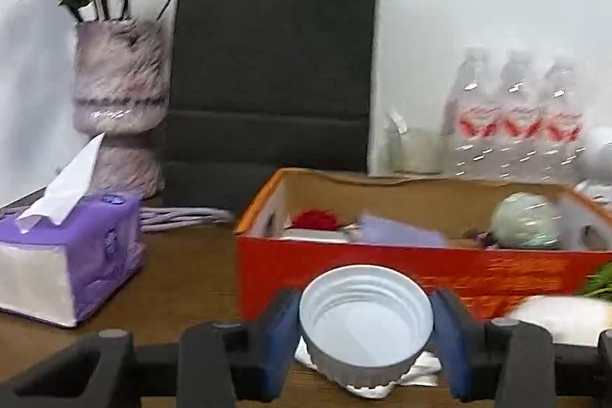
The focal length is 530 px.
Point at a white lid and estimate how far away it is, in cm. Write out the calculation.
Position in the image: (365, 327)
Opposite edges: (364, 387), (368, 265)
Apparent size = √((368 − 364)² + (387 − 265)²) = 122 px
True size ≈ 3.4 cm
Depth = focal length × true size / apparent size = 530 × 3.4 / 122 = 14.8 cm
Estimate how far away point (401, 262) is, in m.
0.362
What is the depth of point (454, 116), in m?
0.699
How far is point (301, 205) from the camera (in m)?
0.583
